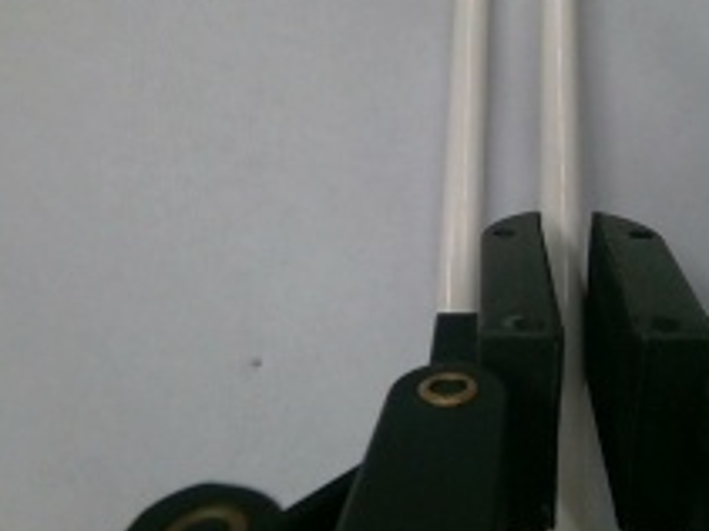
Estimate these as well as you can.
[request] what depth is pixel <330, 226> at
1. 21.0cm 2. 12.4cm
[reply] 2.
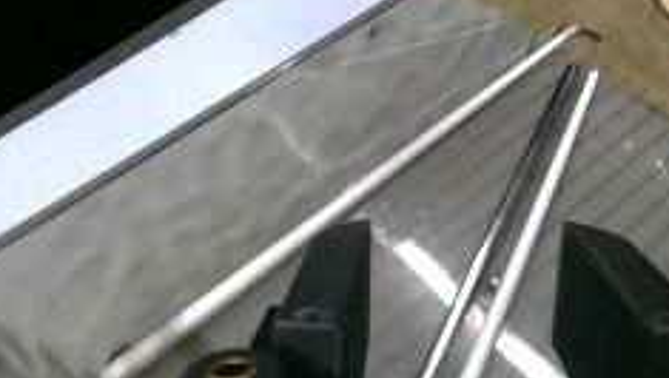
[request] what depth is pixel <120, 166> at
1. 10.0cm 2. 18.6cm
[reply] 2.
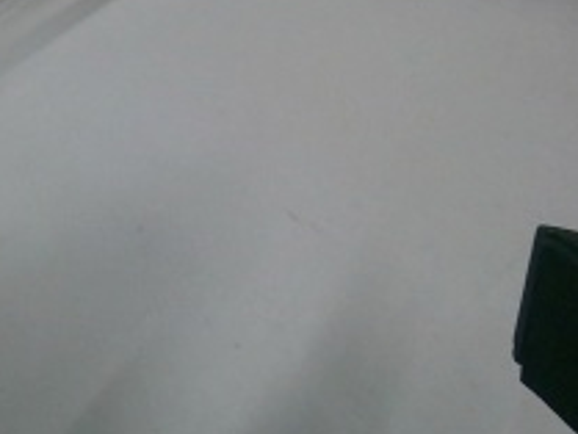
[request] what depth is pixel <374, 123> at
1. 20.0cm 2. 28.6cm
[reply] 1.
